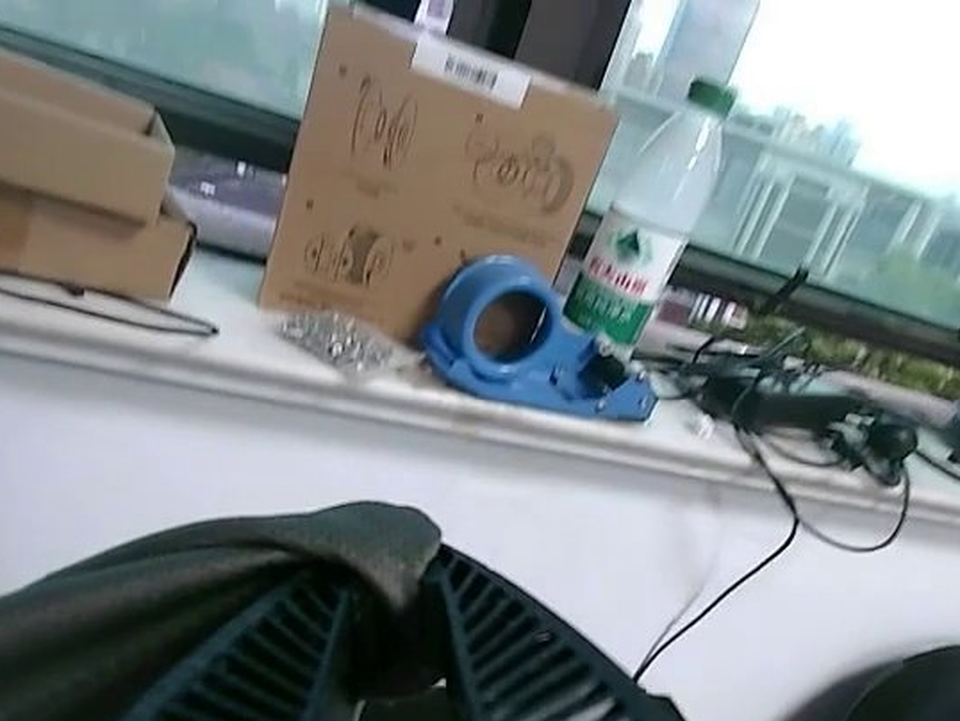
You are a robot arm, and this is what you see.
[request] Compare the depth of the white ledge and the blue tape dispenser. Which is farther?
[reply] the blue tape dispenser
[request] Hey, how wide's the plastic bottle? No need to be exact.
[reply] 6 centimetres
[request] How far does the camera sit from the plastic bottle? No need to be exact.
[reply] 58 centimetres
